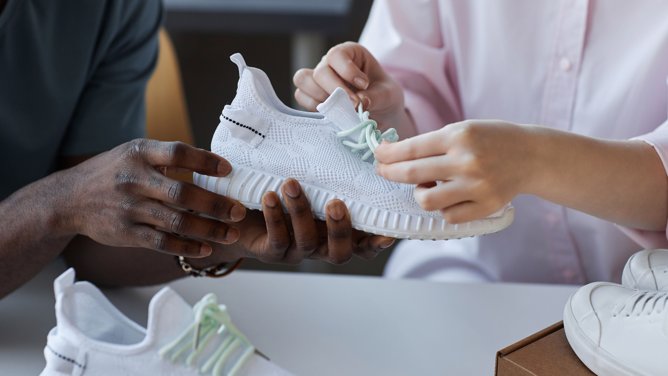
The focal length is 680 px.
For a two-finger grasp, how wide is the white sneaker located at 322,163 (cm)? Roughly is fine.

about 9cm

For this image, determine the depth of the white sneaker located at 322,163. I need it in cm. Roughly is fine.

about 54cm

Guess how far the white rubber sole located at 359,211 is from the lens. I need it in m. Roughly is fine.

about 0.52m

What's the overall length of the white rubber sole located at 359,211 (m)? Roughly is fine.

about 0.24m

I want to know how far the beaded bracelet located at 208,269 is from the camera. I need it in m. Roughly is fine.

about 0.65m

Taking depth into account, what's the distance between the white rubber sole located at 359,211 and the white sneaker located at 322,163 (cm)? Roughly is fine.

about 5cm

